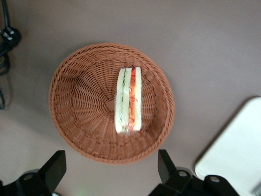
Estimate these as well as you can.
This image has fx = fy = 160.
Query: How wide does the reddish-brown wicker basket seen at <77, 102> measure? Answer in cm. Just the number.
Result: 28.8
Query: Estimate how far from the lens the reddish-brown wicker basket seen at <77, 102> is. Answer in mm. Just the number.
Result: 408
